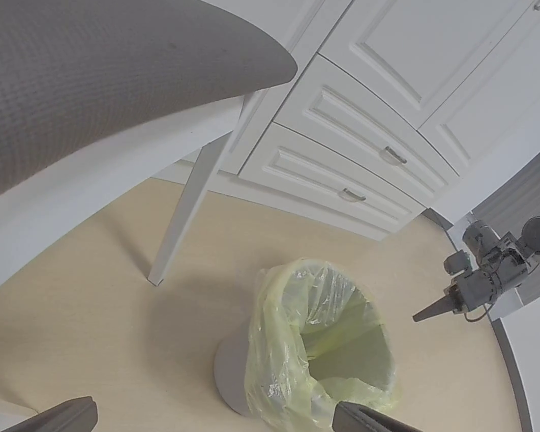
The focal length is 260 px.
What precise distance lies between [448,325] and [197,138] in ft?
5.025

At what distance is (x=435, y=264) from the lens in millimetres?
1605

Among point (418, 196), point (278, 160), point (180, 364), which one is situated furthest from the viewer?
point (418, 196)

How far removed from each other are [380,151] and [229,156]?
439 mm

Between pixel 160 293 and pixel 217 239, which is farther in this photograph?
pixel 217 239

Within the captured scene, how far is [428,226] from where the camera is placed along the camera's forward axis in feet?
6.858

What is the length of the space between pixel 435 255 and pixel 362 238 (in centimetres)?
96.2

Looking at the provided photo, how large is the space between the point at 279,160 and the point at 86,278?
55.3 centimetres

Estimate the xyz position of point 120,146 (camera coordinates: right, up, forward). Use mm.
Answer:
(-71, 37, 117)

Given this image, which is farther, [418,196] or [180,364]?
[418,196]

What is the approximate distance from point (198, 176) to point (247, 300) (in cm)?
35.2

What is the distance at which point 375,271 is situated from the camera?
1027 mm

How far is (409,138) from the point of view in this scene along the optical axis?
764 millimetres

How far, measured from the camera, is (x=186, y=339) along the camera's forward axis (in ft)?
1.410

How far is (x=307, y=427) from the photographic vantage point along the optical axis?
0.223 metres

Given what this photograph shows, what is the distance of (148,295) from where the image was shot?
0.447m

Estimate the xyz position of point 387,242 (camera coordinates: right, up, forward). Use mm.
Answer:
(584, -112, 1290)

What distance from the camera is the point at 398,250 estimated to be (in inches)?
52.20

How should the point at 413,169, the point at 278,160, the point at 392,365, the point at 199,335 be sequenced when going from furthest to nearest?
the point at 413,169 > the point at 278,160 > the point at 199,335 > the point at 392,365

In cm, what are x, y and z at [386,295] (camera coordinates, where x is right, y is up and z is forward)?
(45.6, -28.5, 96.1)

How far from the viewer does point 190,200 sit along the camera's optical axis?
0.344 m

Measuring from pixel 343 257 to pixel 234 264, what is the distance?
0.474m

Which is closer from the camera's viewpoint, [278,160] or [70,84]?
[70,84]
